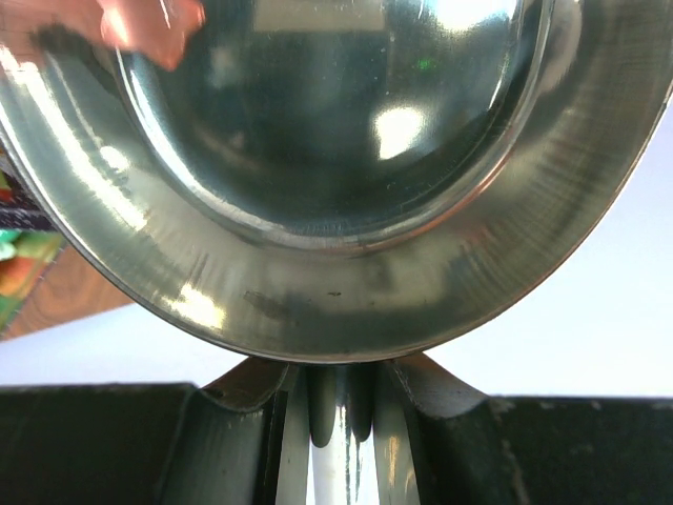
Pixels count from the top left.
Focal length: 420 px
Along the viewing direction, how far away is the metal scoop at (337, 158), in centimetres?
10.7 centimetres
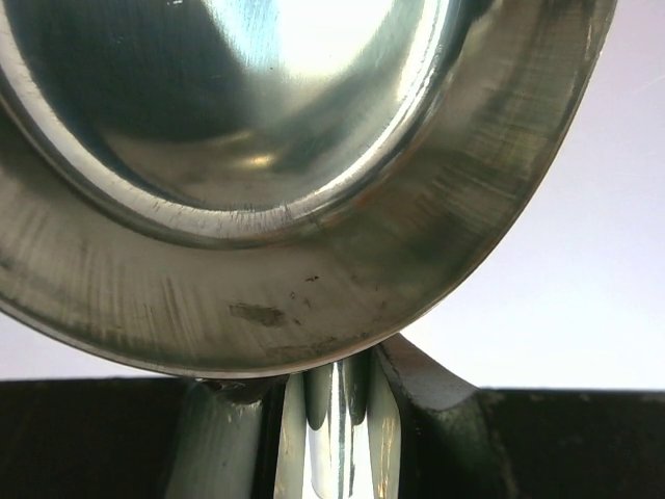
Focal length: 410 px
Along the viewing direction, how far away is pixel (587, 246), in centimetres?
36.5 centimetres
